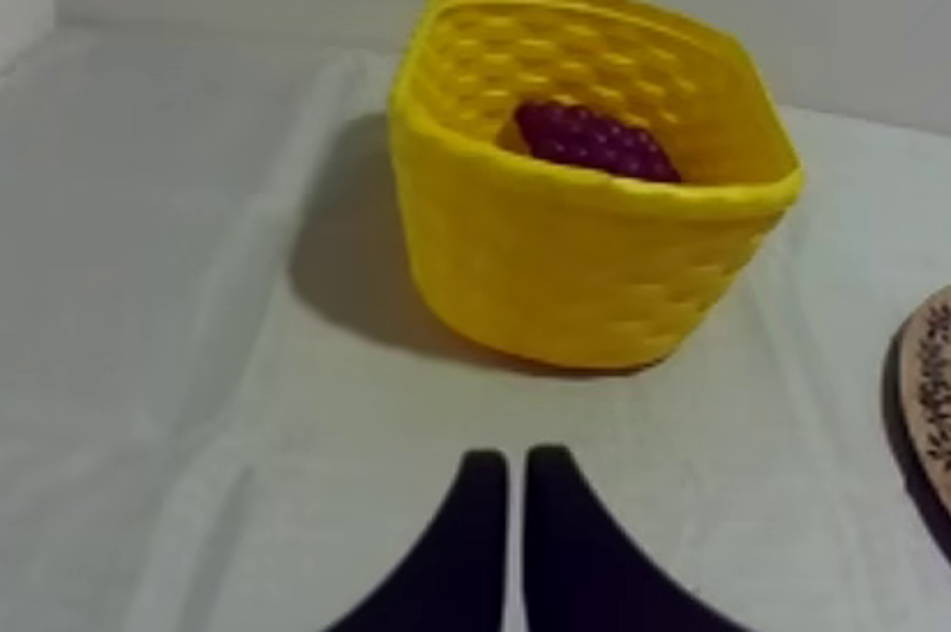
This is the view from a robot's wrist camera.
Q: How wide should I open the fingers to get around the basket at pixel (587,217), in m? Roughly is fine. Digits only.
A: 0.17
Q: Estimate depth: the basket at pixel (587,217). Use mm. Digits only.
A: 356
